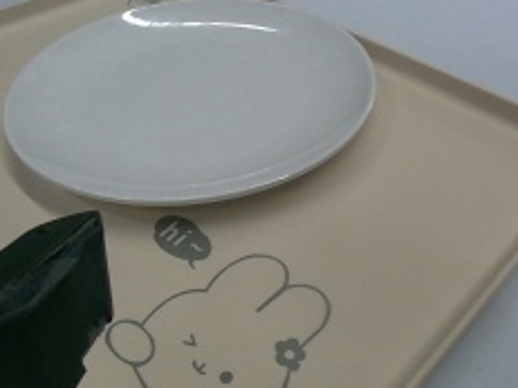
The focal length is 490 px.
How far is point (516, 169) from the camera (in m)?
0.248
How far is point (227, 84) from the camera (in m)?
0.300
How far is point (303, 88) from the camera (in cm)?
29.5
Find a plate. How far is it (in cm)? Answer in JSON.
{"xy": [189, 95], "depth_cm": 29.1}
